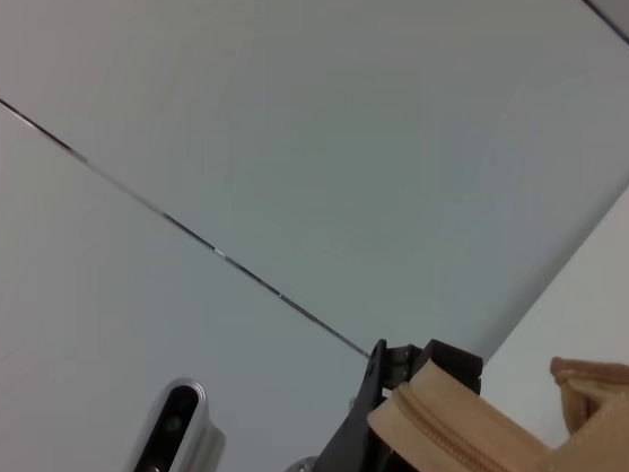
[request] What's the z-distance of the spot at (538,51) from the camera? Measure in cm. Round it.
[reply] 66
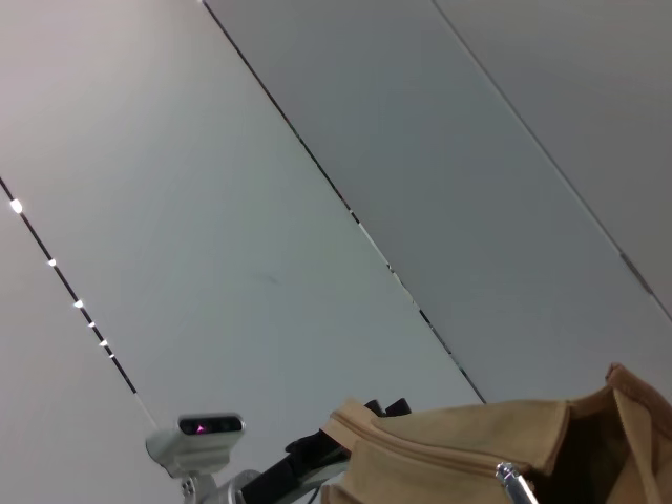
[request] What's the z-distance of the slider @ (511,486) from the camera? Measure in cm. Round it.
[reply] 29
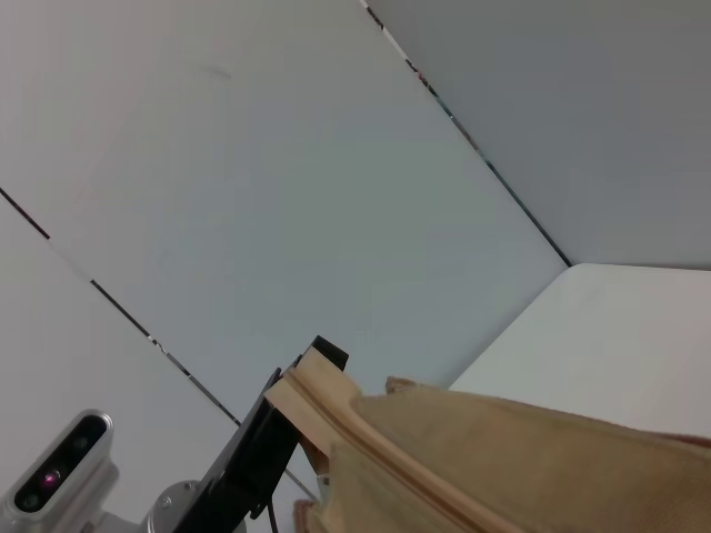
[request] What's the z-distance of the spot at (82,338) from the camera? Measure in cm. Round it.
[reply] 68
